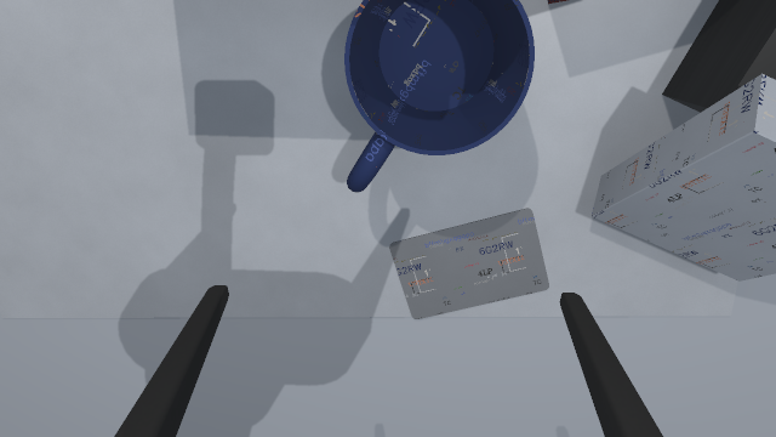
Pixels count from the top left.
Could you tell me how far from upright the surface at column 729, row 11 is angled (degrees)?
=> 0 degrees.
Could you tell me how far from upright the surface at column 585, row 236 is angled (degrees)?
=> 90 degrees.
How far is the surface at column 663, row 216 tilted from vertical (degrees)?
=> 40 degrees.
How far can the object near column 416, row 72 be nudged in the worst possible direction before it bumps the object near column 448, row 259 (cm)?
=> 5.7 cm.
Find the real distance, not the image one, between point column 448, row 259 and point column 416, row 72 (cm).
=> 11.0 cm.
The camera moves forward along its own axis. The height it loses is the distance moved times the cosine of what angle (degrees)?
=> 21 degrees.
